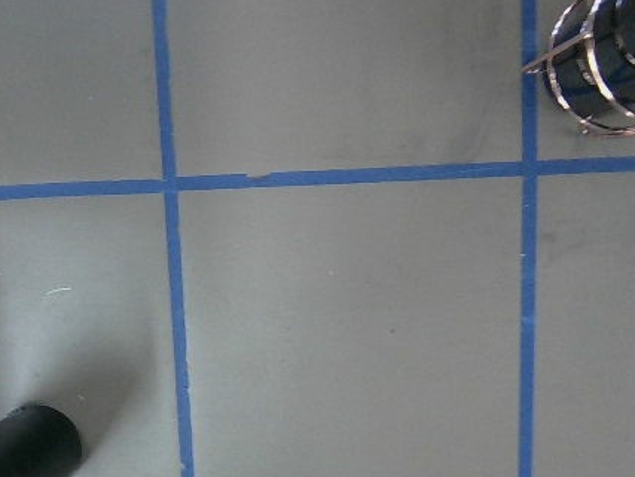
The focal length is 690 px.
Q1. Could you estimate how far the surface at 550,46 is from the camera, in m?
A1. The depth of the surface at 550,46 is 0.439 m.

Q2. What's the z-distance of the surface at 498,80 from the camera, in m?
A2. Relative to the camera, the surface at 498,80 sits at a depth of 0.468 m.

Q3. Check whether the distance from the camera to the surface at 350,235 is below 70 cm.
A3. yes

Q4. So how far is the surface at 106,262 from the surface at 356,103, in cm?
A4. The distance separating the surface at 106,262 and the surface at 356,103 is roughly 20.7 cm.

